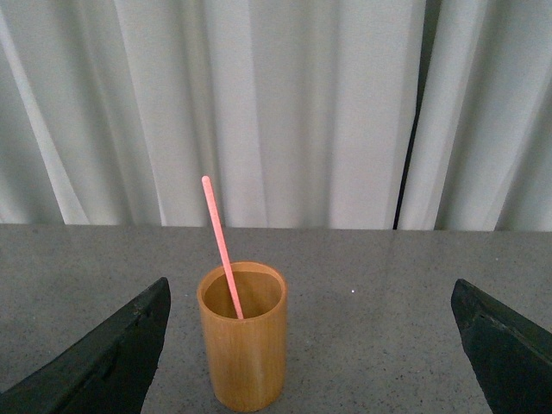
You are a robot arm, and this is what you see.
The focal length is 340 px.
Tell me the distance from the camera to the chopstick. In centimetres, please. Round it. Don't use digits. Thirty-three centimetres
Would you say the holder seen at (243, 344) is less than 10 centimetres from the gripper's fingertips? No
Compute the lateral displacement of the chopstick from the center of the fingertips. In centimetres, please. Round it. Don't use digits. Six centimetres left
